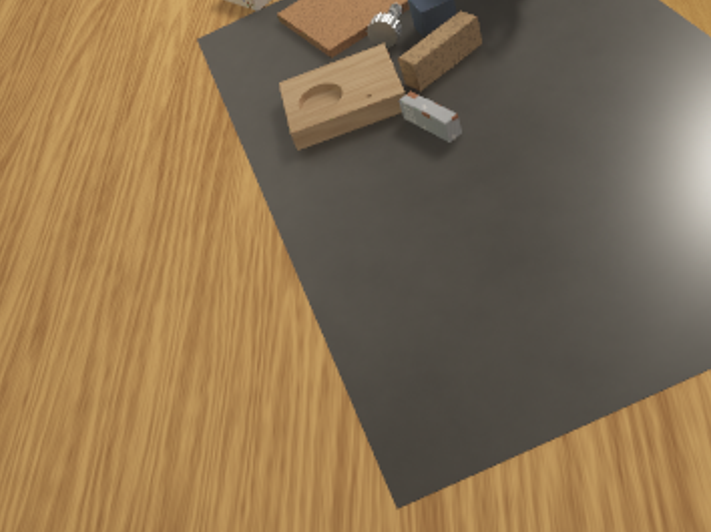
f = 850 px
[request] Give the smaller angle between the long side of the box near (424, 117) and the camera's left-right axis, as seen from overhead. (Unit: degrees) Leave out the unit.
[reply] 51
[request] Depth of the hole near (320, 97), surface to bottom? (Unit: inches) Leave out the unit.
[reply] 0.3
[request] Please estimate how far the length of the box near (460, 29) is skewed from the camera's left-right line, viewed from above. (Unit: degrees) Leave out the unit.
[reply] 39
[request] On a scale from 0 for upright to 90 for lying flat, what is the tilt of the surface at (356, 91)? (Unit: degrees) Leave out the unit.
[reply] 90
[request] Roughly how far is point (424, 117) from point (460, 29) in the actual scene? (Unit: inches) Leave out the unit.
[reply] 3.8
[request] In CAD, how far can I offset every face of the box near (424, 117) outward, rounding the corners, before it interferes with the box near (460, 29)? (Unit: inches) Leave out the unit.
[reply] 0.9
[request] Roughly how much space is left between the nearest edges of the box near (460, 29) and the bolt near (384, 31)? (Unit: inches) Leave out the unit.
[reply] 1.7
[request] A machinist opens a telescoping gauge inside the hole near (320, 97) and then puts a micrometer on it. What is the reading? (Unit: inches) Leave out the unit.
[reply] 1.5
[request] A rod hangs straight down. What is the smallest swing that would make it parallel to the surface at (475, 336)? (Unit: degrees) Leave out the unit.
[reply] 90
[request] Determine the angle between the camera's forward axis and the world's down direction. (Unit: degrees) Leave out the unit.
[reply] 45
